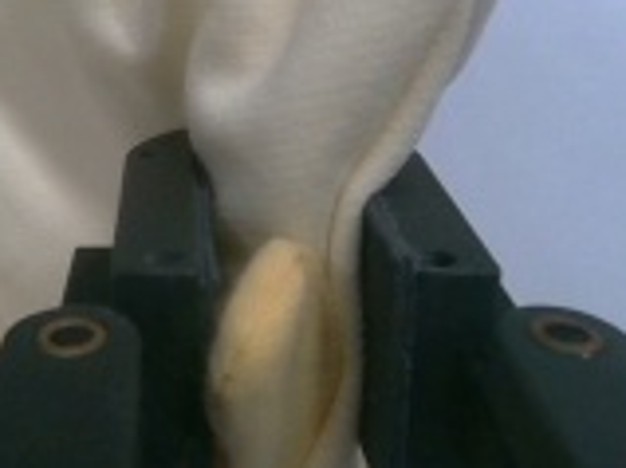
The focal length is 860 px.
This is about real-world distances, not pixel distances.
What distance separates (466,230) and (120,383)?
0.119ft

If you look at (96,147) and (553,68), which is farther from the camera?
(553,68)

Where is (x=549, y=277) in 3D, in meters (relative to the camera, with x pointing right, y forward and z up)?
(0.054, 0.212, -0.009)

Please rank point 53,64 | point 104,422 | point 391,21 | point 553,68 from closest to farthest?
1. point 104,422
2. point 391,21
3. point 53,64
4. point 553,68

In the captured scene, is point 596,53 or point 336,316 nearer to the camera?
point 336,316

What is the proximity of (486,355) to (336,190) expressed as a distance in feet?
0.073

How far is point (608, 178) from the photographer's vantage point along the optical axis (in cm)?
22.9

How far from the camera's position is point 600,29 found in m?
0.257

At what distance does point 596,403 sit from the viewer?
67 mm

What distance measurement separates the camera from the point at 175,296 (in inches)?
2.97

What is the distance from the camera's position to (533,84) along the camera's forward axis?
0.244 metres

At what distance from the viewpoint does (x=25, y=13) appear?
0.343 ft

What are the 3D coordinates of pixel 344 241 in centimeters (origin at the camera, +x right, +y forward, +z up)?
(0.3, 8.9, -0.1)

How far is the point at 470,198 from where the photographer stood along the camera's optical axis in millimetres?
221

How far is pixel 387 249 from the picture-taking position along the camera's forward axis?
8.1cm

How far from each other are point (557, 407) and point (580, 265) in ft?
0.510

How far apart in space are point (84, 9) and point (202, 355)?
42 millimetres

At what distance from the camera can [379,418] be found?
0.085 metres

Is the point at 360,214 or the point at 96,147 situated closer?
the point at 360,214

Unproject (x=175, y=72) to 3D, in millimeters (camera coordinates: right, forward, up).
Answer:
(-16, 97, 19)

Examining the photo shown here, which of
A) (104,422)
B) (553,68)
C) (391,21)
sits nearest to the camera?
(104,422)

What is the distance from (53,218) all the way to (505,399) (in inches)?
2.89
